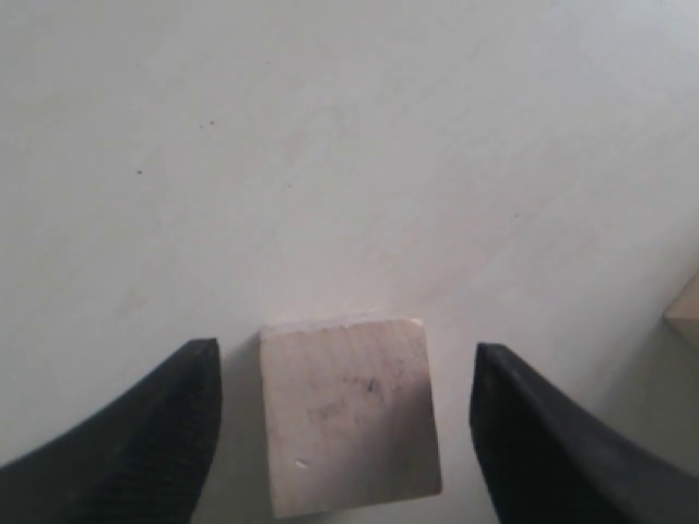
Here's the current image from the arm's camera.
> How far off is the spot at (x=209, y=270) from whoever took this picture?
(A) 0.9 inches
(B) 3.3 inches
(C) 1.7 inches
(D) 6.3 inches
(D)
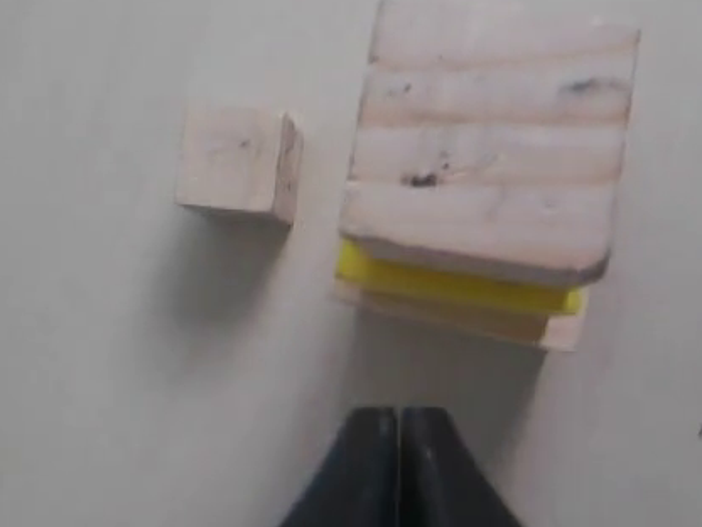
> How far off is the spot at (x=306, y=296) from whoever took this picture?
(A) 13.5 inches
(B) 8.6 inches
(A)
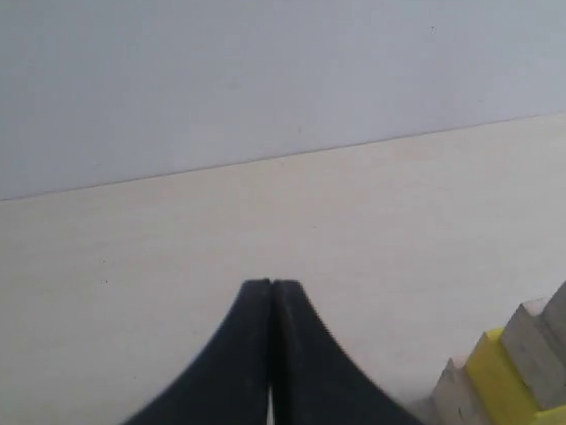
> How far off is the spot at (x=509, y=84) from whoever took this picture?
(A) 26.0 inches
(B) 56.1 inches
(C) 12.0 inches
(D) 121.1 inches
(A)
